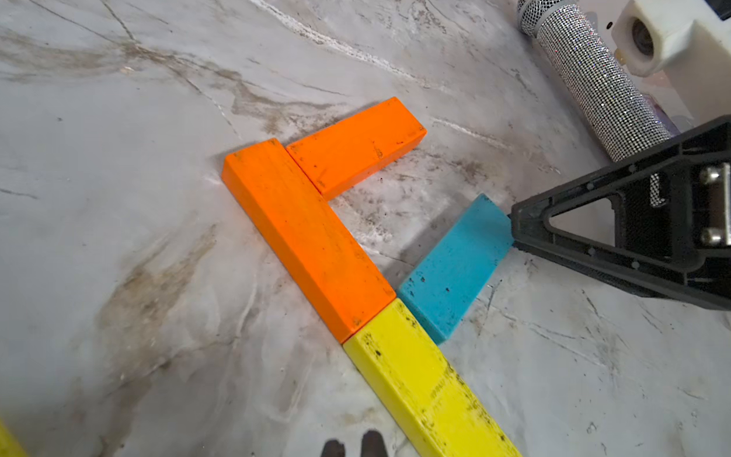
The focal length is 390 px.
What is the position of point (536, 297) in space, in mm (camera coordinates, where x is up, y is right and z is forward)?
(-37, 95, 227)

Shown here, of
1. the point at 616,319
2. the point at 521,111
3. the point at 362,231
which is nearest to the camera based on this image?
the point at 362,231

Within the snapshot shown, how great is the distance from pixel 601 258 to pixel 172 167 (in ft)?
0.62

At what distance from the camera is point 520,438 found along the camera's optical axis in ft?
0.58

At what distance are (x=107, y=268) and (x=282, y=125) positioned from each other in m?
0.11

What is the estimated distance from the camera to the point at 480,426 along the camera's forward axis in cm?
15.5

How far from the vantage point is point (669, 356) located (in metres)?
0.25

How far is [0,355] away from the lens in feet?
0.37

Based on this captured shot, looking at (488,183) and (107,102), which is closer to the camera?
(107,102)

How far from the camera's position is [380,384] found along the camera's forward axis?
5.99 inches

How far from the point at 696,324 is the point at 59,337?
36.2 cm

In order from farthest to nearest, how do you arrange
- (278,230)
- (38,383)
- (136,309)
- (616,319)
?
(616,319) → (278,230) → (136,309) → (38,383)

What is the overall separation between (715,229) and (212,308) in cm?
18.7

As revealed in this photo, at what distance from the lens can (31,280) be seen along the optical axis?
0.409 feet

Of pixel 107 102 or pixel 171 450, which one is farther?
pixel 107 102

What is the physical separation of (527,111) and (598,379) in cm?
20.1

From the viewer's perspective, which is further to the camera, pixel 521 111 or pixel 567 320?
pixel 521 111

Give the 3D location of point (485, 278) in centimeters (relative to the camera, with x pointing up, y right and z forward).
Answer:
(-2.3, 5.8, 19.6)

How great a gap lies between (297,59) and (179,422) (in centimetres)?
19.6

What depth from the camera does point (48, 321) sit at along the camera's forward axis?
0.12m

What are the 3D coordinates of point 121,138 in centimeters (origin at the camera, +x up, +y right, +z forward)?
(3.6, -10.6, 16.4)

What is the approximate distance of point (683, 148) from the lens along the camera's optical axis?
16.0cm

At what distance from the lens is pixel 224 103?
0.20 m
